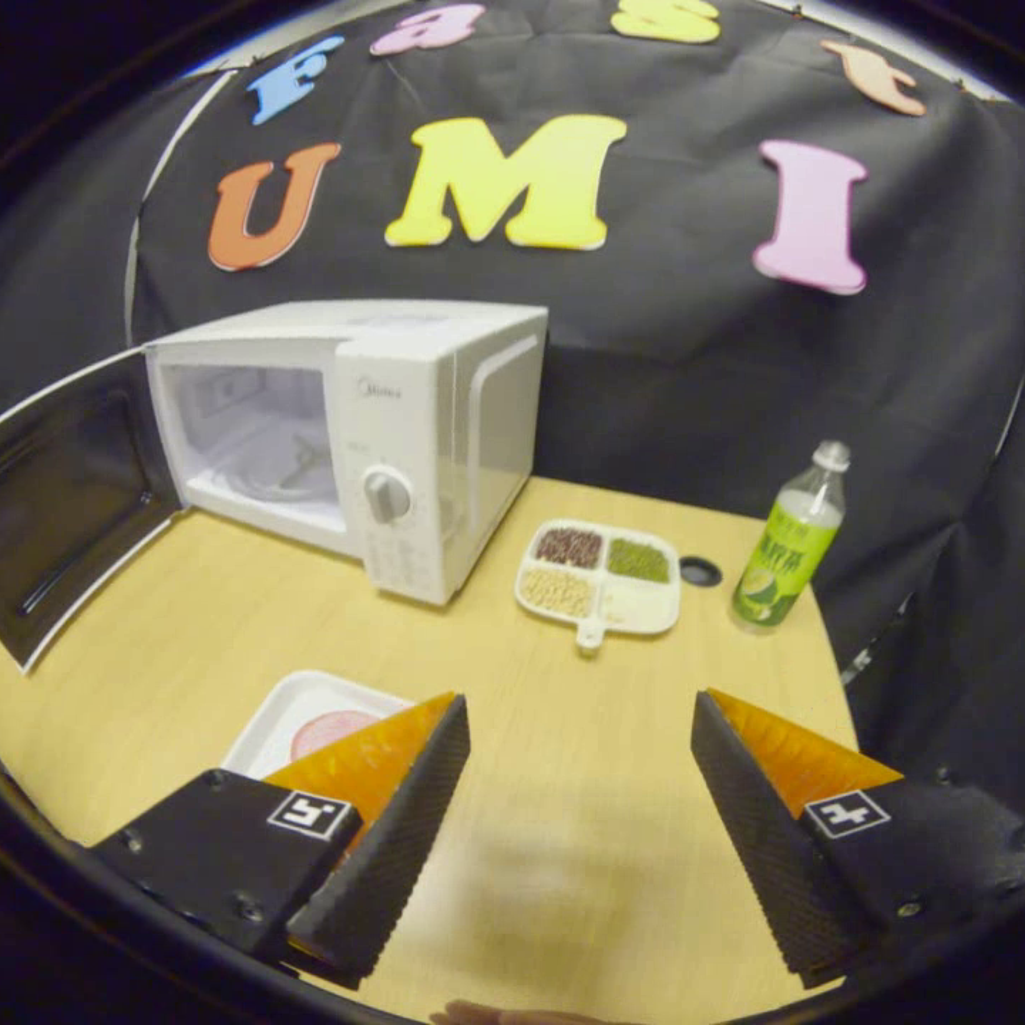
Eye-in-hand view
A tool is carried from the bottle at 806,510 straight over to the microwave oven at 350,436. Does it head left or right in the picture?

left

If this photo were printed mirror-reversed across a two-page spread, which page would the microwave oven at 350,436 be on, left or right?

right

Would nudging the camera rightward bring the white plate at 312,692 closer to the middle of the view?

no

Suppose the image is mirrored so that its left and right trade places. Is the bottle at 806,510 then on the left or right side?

left

